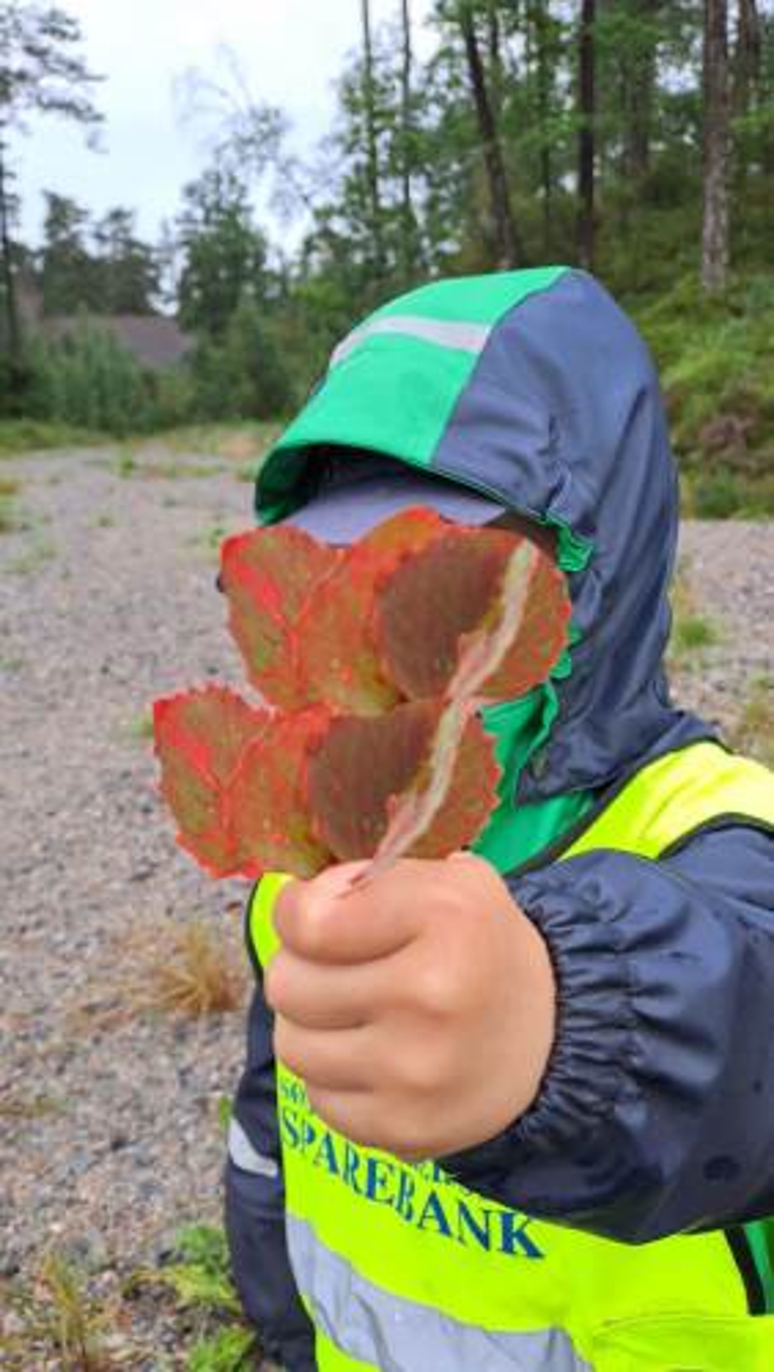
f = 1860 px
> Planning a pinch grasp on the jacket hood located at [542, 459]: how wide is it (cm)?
22.4cm.
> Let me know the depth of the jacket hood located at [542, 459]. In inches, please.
30.0in.
